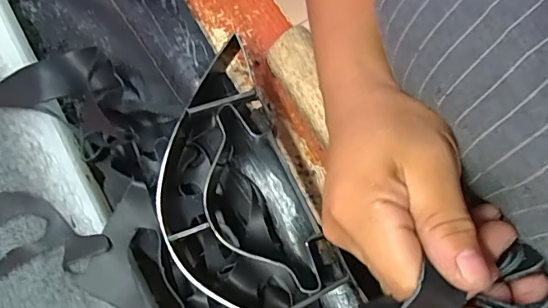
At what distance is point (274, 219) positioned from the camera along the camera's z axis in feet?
1.27

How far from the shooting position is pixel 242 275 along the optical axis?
0.38 metres

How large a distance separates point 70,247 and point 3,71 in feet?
0.54

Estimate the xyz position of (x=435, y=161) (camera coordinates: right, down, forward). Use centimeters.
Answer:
(7.0, 0.3, 20.4)

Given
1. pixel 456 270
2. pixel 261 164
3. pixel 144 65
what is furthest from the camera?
pixel 144 65

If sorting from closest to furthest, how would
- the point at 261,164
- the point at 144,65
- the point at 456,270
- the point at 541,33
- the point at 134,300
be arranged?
1. the point at 541,33
2. the point at 456,270
3. the point at 134,300
4. the point at 261,164
5. the point at 144,65

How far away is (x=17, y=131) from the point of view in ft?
1.31

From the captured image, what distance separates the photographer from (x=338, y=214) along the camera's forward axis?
0.21 metres

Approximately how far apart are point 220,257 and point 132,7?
0.796ft

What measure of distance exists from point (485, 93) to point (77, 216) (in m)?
0.32

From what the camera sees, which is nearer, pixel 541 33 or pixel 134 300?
pixel 541 33

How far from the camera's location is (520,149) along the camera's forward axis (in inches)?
6.86

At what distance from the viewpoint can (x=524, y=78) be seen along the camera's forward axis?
0.17 m

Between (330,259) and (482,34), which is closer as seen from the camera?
(482,34)

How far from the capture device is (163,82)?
43.3 cm

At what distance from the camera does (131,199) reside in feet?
1.23

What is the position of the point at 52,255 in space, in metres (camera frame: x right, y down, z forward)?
(-0.172, 0.079, 0.372)

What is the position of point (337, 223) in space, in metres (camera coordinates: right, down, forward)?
(0.029, 0.032, 0.214)

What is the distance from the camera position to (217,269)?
1.247ft

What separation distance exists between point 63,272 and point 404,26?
0.31 meters

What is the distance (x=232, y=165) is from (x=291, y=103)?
0.07m

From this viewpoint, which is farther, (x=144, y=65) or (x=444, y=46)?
(x=144, y=65)

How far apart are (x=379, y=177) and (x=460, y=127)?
1.56 inches
